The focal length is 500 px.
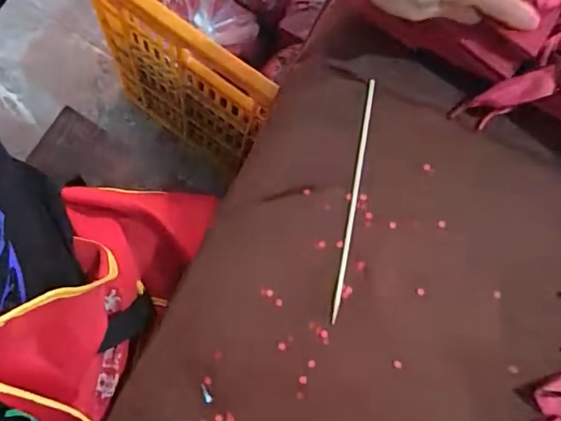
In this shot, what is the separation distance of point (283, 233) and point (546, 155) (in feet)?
0.732

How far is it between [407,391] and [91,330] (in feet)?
0.777

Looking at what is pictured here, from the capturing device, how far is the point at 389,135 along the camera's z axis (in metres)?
0.428

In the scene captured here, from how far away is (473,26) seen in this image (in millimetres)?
402

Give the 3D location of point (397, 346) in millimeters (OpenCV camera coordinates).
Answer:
(84, 103, 400)

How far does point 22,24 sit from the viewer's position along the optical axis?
93.7cm

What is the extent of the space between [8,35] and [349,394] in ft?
3.155

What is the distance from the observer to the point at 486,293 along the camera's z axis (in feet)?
1.368

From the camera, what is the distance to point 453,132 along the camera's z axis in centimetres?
44.1

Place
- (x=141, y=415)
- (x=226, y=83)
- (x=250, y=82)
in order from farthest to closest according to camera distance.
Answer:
1. (x=226, y=83)
2. (x=250, y=82)
3. (x=141, y=415)

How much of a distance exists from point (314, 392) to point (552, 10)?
0.330 metres

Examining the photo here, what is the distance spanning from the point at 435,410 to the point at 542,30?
290 mm

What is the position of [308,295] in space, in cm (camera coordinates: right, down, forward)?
(1.9, 6.5, 39.2)

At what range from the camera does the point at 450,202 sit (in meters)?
0.425

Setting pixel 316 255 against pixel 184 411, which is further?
pixel 316 255

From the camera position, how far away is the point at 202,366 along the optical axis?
371 mm

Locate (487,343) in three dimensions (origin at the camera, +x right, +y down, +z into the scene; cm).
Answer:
(15.0, 10.0, 41.2)

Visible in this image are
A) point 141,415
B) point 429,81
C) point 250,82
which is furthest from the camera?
point 250,82

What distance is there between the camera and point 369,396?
0.390 m

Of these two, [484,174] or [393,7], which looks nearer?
[393,7]

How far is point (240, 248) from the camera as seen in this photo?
0.392 metres

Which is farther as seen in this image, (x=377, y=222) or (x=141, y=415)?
(x=377, y=222)

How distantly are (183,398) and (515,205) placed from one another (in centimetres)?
29.9
